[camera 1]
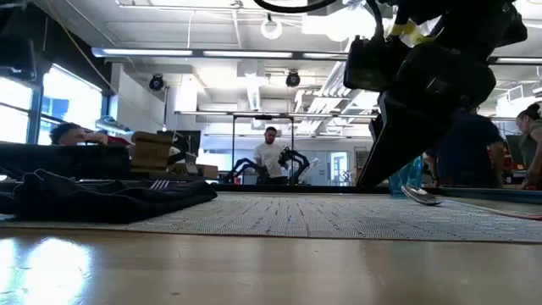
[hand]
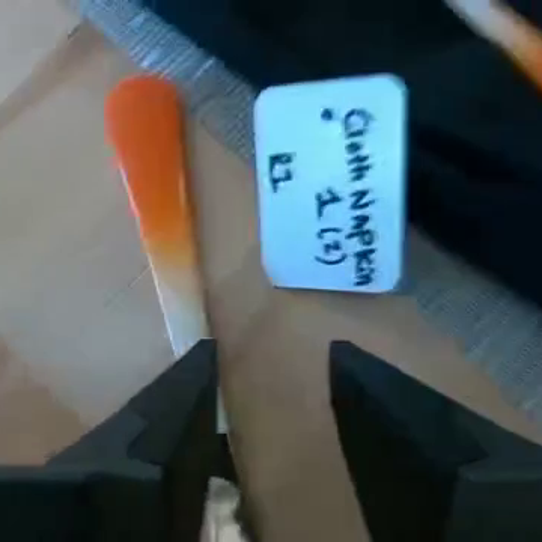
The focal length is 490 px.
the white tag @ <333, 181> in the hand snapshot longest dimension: 5.1 centimetres
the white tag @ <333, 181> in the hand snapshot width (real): 3.6 centimetres
